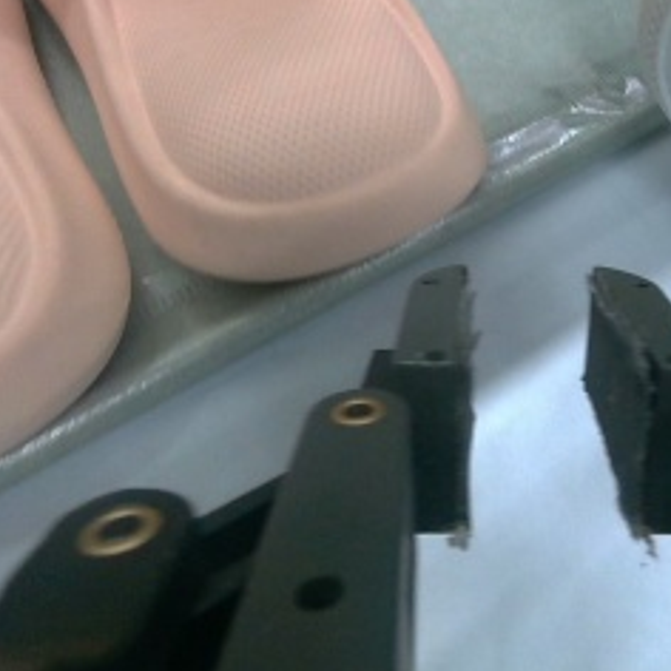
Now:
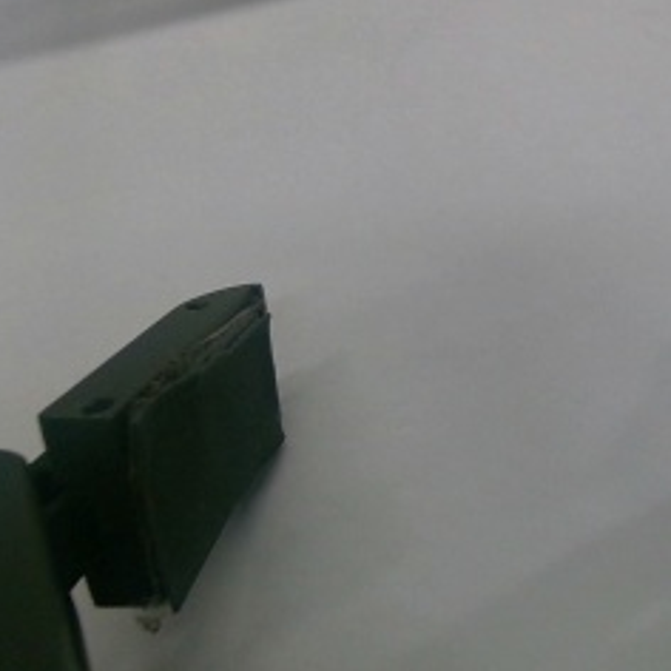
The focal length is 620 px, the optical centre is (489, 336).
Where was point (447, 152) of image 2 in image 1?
out of view
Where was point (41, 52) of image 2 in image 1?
out of view
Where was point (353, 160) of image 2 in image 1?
out of view
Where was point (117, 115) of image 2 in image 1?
out of view
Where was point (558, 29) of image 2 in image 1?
out of view
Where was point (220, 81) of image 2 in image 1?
out of view
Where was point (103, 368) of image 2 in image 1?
on the gripper
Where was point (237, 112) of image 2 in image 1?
out of view
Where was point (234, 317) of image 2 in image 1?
on the gripper
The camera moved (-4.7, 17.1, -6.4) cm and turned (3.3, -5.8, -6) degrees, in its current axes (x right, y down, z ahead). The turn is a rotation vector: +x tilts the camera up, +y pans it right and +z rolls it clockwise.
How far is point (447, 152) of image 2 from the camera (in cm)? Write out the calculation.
Match in image 1: out of view, so can't triangulate
Depth by eye ≈ 13.9 cm
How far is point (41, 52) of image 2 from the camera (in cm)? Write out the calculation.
Match in image 1: out of view, so can't triangulate
Depth by eye ≈ 15.7 cm
